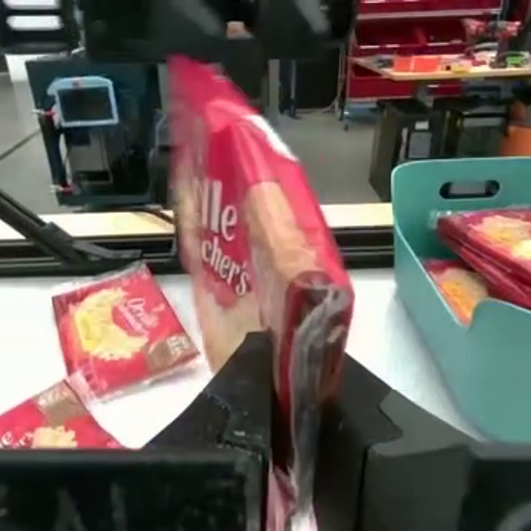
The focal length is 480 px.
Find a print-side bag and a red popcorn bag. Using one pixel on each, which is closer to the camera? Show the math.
Print-side bag: pixel (260, 257), depth: about 9.3 cm
Red popcorn bag: pixel (126, 341), depth: about 41.0 cm
Depths: 9.3 < 41.0
Answer: print-side bag
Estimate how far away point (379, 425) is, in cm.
6.4
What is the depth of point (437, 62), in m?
2.672
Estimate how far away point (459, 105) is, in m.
2.657
